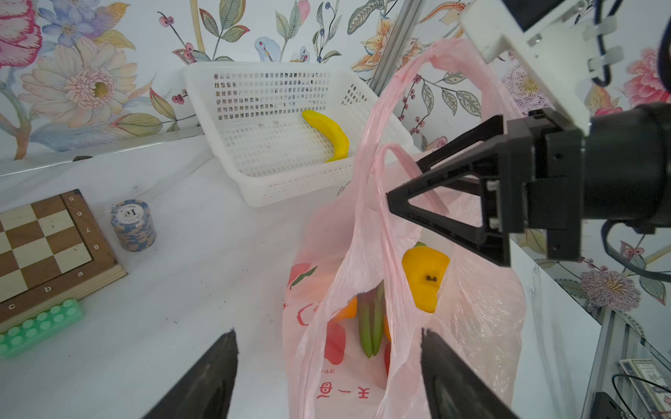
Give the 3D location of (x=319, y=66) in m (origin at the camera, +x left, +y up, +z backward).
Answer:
(0.036, 0.284, -0.535)

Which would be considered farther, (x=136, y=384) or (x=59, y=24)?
(x=59, y=24)

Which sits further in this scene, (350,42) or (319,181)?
(350,42)

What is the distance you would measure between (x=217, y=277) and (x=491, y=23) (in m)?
0.357

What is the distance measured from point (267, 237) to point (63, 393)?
246 mm

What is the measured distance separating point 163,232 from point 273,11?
403 mm

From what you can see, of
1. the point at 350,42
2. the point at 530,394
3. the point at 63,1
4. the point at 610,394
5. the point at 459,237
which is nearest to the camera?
the point at 459,237

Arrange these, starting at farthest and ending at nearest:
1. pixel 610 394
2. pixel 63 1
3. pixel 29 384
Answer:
pixel 610 394 → pixel 63 1 → pixel 29 384

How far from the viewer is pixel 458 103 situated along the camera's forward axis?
2.089 feet

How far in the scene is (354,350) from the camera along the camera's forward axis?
328 millimetres

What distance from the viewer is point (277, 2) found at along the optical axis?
1.469 ft

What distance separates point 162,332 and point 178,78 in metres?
0.375

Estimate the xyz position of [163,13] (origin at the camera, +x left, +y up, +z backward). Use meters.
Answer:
(0.248, 0.265, -0.356)

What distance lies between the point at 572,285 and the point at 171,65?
35.67 inches

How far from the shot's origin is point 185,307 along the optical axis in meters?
0.305

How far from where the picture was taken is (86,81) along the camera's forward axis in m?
0.352

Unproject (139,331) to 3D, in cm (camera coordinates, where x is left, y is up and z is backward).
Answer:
(21.5, -12.5, -27.8)

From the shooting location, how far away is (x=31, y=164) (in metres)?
0.346

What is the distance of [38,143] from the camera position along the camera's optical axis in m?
0.362

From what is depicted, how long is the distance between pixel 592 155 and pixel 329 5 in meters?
0.549

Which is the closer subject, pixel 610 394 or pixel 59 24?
pixel 59 24

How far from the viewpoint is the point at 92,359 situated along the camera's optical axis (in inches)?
10.01

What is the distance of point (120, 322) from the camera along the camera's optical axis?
278 millimetres
